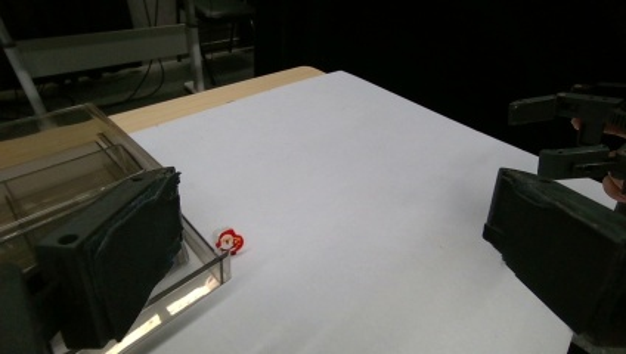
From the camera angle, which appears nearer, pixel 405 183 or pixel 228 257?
pixel 228 257

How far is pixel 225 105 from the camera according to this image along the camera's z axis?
50.3 centimetres

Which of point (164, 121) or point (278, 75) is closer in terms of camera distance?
point (164, 121)

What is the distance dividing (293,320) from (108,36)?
1.583m

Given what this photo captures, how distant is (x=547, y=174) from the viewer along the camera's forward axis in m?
0.242

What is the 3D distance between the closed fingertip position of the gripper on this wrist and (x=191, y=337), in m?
0.190

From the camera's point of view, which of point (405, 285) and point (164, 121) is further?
point (164, 121)

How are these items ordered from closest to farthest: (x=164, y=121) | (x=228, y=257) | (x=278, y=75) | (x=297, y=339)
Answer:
(x=228, y=257) < (x=297, y=339) < (x=164, y=121) < (x=278, y=75)

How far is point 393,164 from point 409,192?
0.184 feet

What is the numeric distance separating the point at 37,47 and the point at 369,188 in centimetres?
147.4

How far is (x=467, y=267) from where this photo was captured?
31.1cm

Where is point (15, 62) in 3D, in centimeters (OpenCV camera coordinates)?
(-106.3, -41.0, 113.8)

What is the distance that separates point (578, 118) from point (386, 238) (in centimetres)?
21.0

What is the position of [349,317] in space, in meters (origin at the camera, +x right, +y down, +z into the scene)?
(0.029, 0.114, 0.259)

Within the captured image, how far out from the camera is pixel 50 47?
123.9 centimetres

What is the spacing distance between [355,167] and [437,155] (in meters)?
0.135

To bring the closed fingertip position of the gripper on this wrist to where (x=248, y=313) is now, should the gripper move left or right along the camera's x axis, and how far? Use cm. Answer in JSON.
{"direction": "left", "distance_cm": 6.0}

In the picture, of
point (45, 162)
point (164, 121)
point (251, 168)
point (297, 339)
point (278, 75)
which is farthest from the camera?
point (278, 75)

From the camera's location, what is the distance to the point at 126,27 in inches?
69.65

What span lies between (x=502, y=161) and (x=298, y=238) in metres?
0.342

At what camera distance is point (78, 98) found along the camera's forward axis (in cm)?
164.3

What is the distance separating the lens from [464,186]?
41.1cm

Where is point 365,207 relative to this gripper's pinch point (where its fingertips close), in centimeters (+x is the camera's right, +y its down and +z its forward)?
(4.9, 2.6, 24.8)

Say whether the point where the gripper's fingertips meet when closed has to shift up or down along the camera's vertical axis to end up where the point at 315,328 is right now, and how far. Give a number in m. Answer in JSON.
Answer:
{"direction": "down", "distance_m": 0.110}

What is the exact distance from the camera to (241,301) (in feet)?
0.848

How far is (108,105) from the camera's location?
161.6 centimetres

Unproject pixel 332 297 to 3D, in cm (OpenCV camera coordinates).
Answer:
(1.7, 10.2, 27.2)
